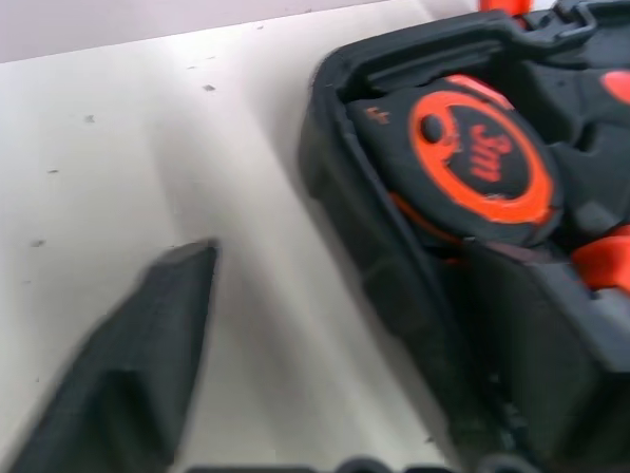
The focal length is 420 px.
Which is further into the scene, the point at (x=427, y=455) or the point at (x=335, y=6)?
the point at (x=335, y=6)
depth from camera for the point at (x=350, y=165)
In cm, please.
10.5 cm
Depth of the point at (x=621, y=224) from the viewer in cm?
12.3 cm
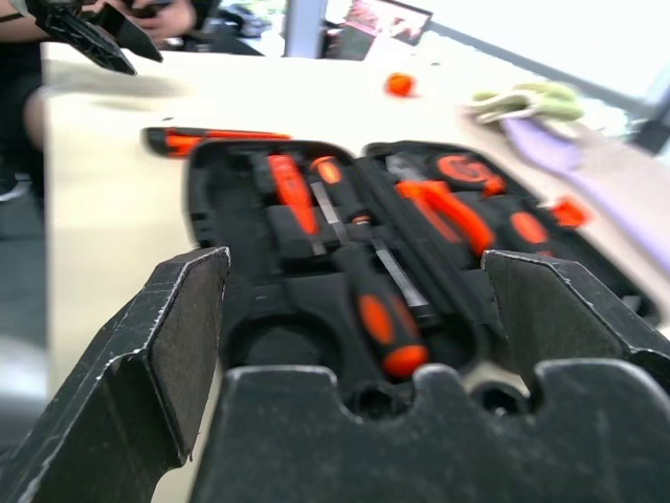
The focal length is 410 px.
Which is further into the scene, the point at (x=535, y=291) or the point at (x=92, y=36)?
the point at (x=92, y=36)
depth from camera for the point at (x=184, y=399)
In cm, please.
6.7 cm
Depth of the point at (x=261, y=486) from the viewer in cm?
4.0 cm
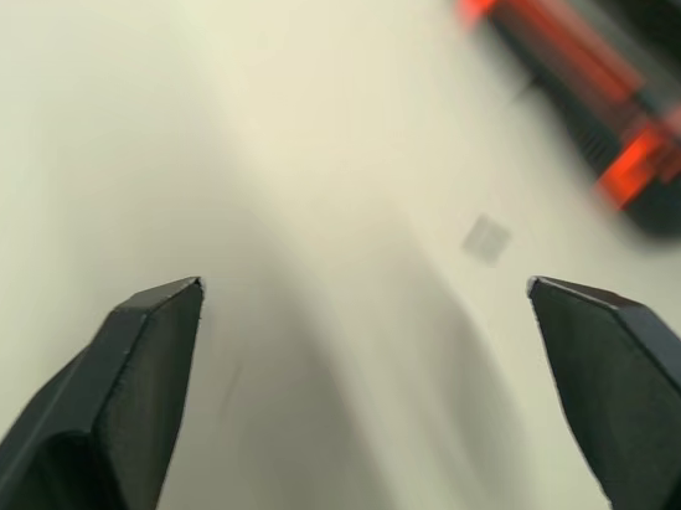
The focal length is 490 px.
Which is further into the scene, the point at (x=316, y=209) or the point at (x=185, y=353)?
the point at (x=316, y=209)
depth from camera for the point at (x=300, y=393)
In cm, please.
11.0 cm
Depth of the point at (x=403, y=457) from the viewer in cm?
10.7 cm
